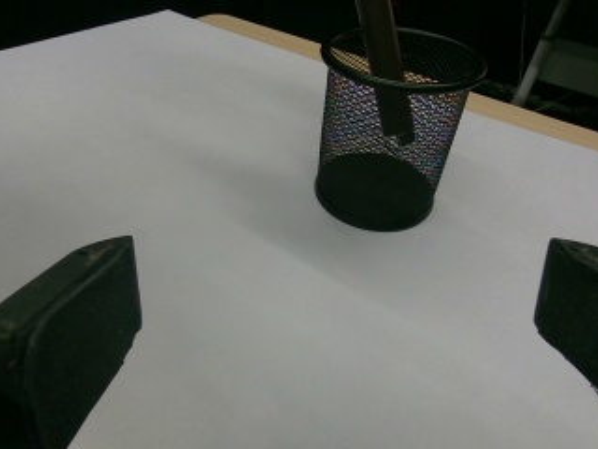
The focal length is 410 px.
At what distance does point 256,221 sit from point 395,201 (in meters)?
0.088

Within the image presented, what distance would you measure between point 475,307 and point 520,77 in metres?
1.713

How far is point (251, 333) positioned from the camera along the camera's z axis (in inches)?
7.90

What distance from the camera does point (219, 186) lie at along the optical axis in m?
0.286

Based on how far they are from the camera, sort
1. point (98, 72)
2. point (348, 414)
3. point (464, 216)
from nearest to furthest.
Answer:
1. point (348, 414)
2. point (464, 216)
3. point (98, 72)

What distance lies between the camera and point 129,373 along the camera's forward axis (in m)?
0.182

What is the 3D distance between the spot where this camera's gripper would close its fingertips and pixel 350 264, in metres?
0.128

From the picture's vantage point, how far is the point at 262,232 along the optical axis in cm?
25.3

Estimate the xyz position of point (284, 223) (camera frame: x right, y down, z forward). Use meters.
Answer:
(-0.009, -0.001, 0.261)

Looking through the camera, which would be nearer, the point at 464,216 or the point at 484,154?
the point at 464,216

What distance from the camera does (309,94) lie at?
39.8cm

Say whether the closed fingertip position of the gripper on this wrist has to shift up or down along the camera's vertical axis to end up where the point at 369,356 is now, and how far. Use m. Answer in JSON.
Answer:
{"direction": "down", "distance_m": 0.055}

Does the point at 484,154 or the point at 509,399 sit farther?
the point at 484,154

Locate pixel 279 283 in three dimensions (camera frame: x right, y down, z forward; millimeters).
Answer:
(-11, 33, 225)

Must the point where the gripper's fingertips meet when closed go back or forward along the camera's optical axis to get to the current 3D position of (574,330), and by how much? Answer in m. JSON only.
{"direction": "back", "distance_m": 0.036}

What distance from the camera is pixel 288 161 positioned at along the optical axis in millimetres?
312

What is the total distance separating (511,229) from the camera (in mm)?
268

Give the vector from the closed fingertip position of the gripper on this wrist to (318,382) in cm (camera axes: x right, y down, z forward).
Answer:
(0.0, 6.3, 7.2)

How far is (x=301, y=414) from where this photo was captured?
174 millimetres

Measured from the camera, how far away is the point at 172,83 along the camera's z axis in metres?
0.400

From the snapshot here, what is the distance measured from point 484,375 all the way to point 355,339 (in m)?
0.062

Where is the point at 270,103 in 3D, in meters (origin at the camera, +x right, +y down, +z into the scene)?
(-0.027, -0.113, 0.381)

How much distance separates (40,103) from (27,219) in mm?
160

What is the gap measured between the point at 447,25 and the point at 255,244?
167.7 cm

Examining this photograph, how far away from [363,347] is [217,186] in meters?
0.152

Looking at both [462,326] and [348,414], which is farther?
[462,326]

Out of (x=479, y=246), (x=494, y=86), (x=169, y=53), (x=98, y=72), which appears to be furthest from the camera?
(x=494, y=86)
